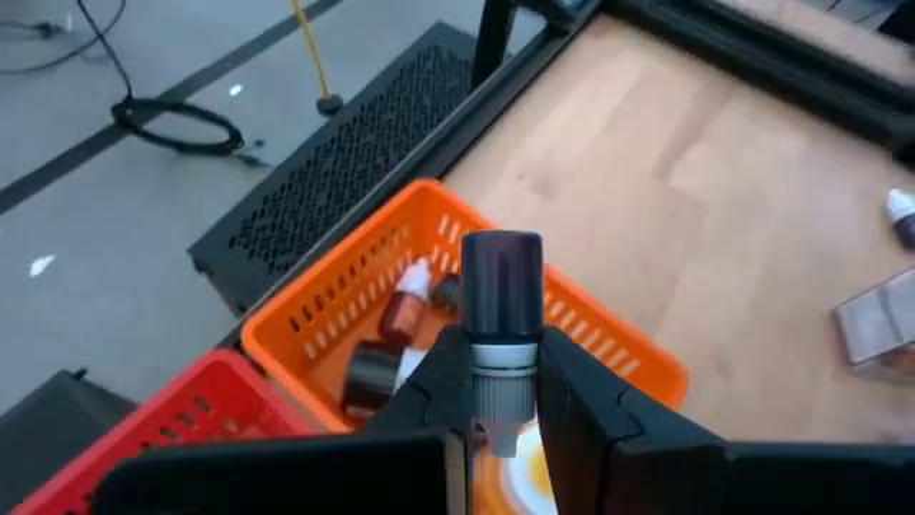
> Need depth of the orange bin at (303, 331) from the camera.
20.6 cm or so.
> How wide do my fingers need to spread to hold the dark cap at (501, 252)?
It measures about 1.7 cm.
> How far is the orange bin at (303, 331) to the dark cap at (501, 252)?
Close to 14.0 cm.
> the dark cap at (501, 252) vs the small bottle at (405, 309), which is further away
Probably the small bottle.
